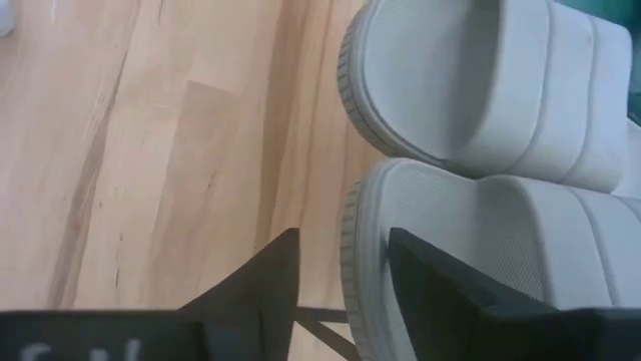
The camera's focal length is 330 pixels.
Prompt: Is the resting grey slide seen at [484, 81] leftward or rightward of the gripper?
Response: Right, I think.

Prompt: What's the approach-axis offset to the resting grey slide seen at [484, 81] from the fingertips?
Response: Still 2 in.

